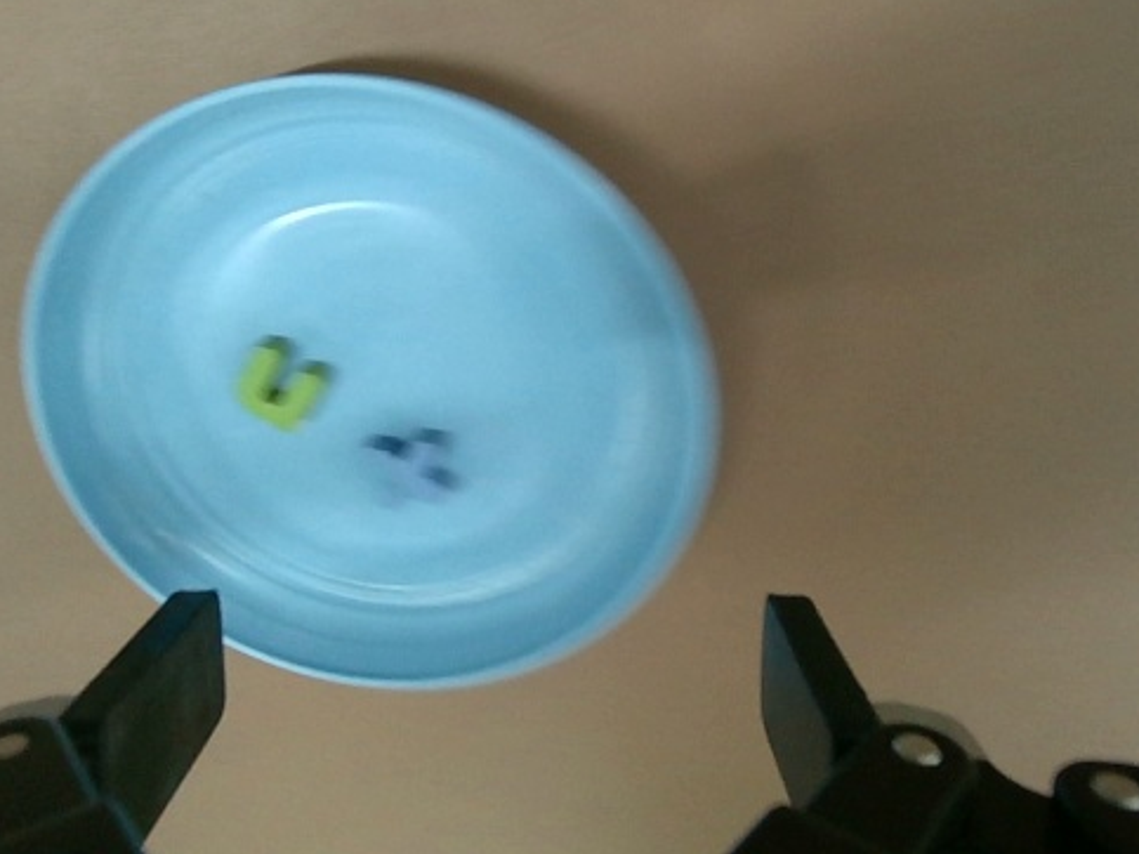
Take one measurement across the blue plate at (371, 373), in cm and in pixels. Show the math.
Physical span ~ 19.7 cm
Edges: (74, 192), (667, 565)
Span in pixels = sqrt((667 - 74)**2 + (565 - 192)**2) = 701 px
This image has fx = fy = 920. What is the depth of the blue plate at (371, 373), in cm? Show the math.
Distance = focal length * physical span / span in pixels = 920 * 19.7 / 701 = 25.9 cm
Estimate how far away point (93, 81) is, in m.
0.259
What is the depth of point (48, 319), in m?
0.261
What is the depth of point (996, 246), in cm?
25.7
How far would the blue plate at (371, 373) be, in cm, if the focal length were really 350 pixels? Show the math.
Distance = focal length * physical span / span in pixels = 350 * 19.7 / 701 = 9.8 cm
